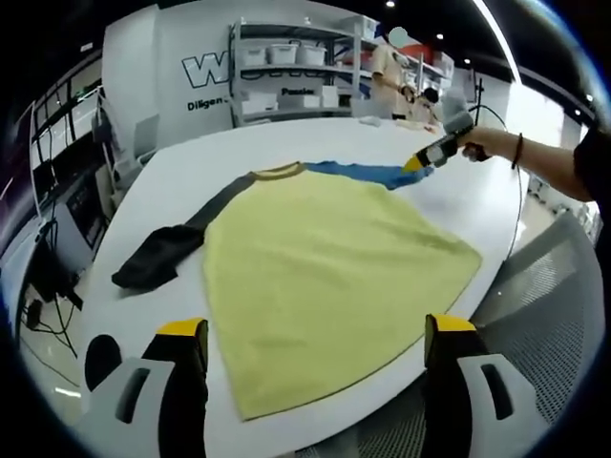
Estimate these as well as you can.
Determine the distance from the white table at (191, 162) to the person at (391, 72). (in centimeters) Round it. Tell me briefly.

Straight-line distance, the white table at (191, 162) to the person at (391, 72): 165 centimeters.

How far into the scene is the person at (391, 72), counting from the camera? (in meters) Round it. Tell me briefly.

The distance between the lens and the person at (391, 72) is 1.20 meters.

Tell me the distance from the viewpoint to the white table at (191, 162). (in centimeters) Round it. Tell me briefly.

Measured from the camera, the white table at (191, 162) is 55 centimeters away.

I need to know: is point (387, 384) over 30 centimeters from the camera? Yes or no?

no

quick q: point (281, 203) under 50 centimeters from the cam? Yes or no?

yes

